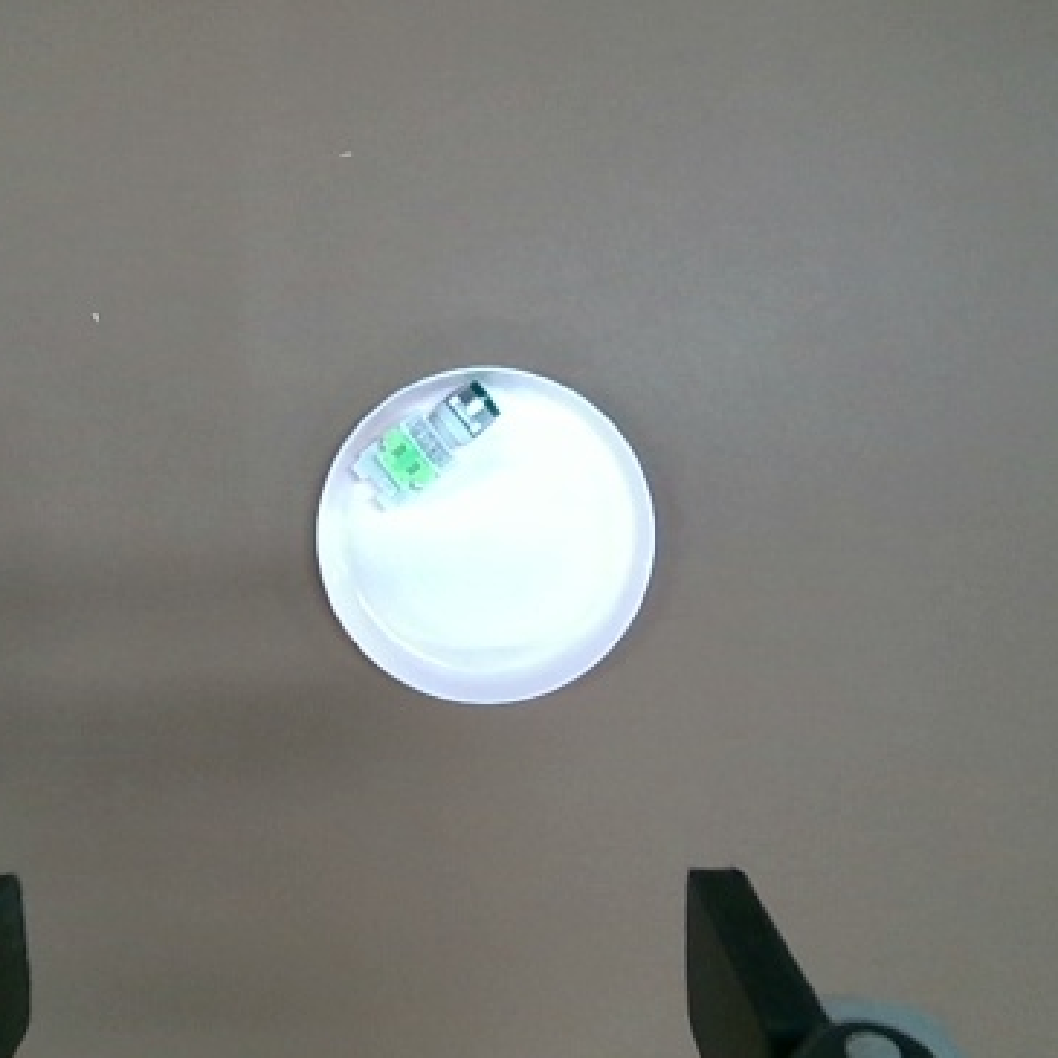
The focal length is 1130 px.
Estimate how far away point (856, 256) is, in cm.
61.7
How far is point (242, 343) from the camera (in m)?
0.629
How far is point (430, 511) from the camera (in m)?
0.628
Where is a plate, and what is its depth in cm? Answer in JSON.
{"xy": [485, 589], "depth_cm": 62.9}
